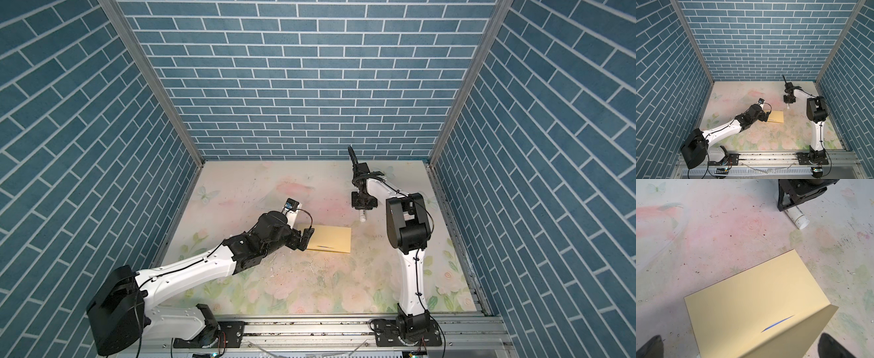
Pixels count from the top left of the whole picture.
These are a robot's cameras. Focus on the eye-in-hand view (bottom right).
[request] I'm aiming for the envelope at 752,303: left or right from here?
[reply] right
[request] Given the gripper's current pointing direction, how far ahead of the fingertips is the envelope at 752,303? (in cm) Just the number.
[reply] 13.3
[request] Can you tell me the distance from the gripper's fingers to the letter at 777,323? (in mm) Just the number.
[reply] 175
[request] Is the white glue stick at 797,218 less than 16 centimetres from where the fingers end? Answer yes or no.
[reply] No
